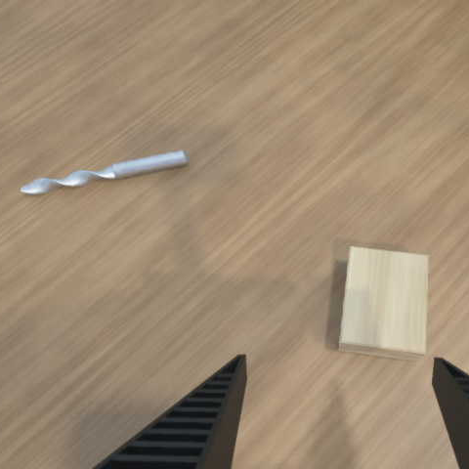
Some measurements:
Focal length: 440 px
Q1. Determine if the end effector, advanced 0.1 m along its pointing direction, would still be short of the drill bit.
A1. yep

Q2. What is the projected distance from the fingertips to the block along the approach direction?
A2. about 0.082 m

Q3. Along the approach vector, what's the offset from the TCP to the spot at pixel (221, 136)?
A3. about 0.189 m

